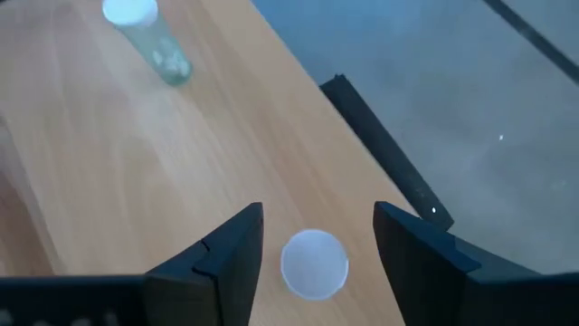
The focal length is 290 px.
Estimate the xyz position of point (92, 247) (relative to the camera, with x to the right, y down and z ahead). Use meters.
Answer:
(-0.124, 0.051, 0.178)

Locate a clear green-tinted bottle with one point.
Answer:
(154, 38)

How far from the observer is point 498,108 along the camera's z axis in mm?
1227

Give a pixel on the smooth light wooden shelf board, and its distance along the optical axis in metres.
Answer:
[109, 172], 0.191 metres

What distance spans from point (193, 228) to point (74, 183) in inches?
3.38

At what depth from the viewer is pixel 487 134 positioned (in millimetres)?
1196

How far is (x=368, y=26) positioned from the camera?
54.56 inches

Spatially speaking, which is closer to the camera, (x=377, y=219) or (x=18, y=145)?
(x=377, y=219)

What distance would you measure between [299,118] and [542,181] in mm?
1343

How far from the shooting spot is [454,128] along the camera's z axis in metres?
1.208

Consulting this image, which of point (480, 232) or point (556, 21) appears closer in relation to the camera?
point (480, 232)

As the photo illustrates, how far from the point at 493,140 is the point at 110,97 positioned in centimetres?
135.8

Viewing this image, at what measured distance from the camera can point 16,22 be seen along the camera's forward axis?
0.228 meters

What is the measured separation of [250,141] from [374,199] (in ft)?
0.291

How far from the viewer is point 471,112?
1.225 metres

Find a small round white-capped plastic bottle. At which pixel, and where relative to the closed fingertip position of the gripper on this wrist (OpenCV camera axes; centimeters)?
(313, 263), offset (-0.4, 2.0, 0.3)

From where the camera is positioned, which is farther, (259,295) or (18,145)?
(18,145)

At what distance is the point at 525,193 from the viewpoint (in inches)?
44.19

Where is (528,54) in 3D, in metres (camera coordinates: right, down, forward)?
(1.039, -0.485, 1.295)

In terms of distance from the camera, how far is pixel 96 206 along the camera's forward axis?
185mm
